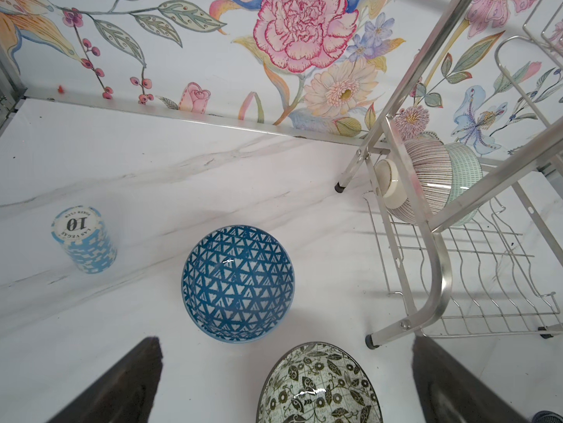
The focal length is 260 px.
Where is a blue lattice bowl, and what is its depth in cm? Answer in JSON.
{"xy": [238, 270], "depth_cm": 32.2}
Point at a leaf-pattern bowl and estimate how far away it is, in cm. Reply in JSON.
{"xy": [318, 403], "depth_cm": 27.1}
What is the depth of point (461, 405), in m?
0.071
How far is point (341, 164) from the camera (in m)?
0.493
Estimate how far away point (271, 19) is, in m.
0.389
